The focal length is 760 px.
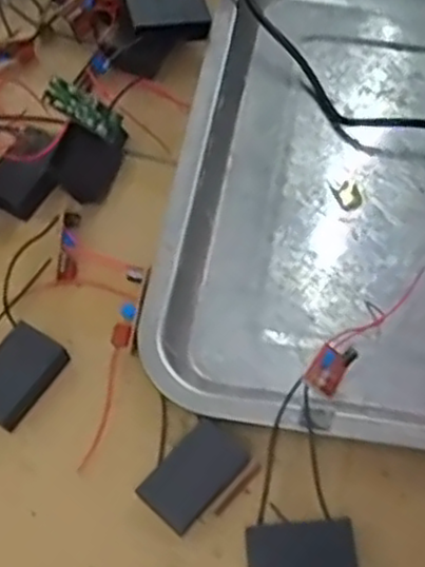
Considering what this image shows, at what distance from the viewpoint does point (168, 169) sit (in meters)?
0.435

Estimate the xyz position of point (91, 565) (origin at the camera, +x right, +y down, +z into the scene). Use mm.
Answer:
(-56, 130, 339)

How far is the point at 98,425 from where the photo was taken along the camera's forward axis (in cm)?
37.0

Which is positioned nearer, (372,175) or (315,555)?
(315,555)

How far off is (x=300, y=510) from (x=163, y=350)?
0.102 metres

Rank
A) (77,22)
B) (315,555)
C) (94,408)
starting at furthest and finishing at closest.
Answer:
(77,22)
(94,408)
(315,555)

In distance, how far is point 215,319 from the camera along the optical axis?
39.3 centimetres

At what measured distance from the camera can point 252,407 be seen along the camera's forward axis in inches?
14.00

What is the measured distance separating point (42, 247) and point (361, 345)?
17.6 cm

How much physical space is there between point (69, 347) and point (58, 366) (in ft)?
0.054

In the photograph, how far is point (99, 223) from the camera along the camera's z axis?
42.2 cm

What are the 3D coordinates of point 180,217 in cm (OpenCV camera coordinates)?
(-1.7, -3.4, 41.1)

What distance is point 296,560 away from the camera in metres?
0.327

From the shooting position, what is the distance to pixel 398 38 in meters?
0.486

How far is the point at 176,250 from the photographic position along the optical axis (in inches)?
15.83

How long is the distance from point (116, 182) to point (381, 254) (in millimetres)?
154

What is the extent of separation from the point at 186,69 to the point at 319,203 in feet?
0.411

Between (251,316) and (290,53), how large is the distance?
17.1 cm

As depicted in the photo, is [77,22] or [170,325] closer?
[170,325]

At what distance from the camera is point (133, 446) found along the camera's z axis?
36.3cm

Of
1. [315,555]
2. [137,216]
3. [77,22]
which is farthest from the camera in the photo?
[77,22]

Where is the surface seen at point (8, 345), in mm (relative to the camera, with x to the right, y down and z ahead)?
(-101, 31, 378)

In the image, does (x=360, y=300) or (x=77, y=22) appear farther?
(x=77, y=22)
